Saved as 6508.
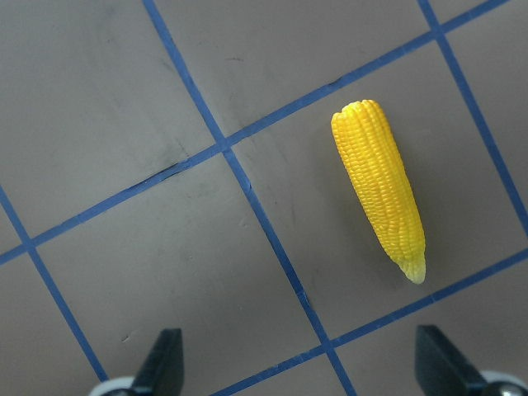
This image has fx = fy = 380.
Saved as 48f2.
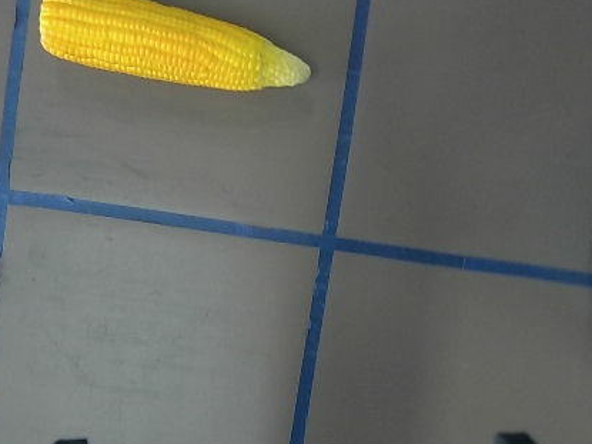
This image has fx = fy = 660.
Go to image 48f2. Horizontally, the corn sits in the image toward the left.
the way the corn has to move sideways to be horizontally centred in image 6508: left.
